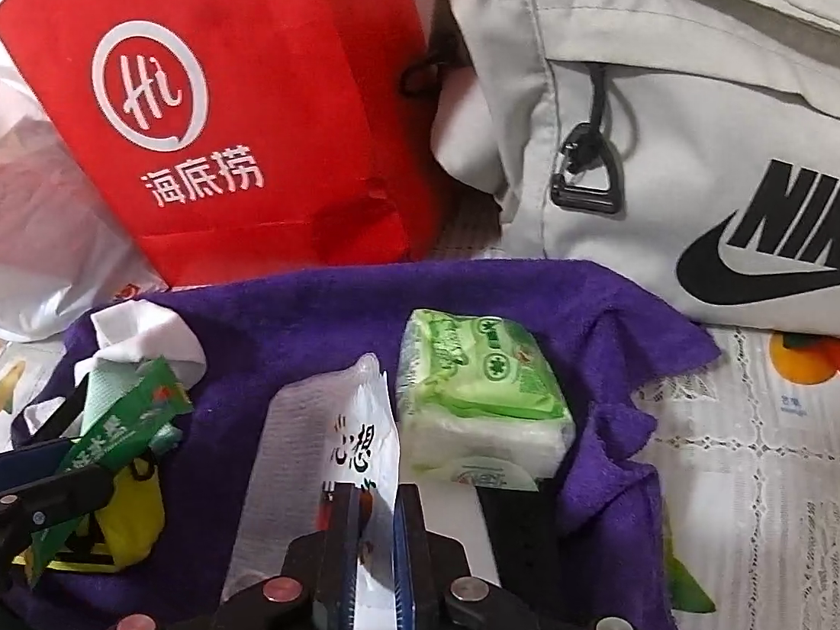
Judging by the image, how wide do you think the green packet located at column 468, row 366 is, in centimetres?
5.4
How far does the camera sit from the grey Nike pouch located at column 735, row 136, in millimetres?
121
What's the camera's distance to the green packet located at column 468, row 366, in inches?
6.1
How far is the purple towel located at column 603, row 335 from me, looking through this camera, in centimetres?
16.9
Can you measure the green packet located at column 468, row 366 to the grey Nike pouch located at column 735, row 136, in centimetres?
14.2
